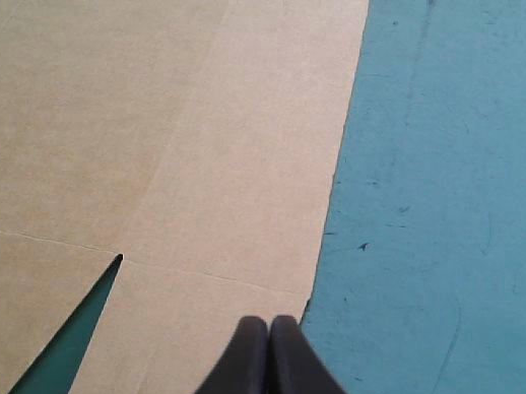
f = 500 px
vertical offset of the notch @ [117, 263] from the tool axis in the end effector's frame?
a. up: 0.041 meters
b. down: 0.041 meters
b
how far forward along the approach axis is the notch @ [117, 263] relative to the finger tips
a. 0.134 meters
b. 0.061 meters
a
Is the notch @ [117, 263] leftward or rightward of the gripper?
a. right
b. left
b
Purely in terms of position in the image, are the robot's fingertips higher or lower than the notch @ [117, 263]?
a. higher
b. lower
b
